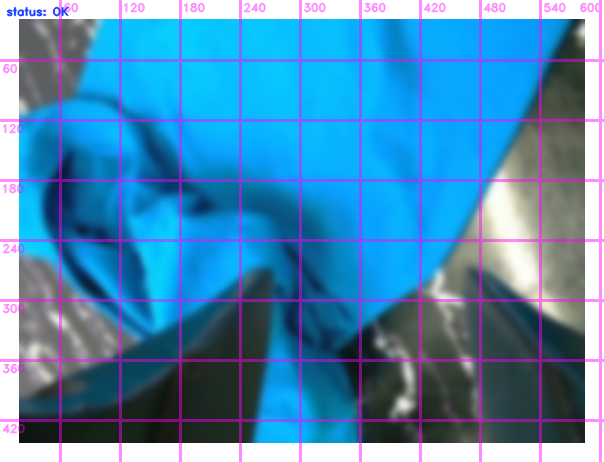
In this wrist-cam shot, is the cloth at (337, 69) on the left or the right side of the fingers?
left

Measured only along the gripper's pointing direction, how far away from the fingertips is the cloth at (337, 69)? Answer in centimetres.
15.1

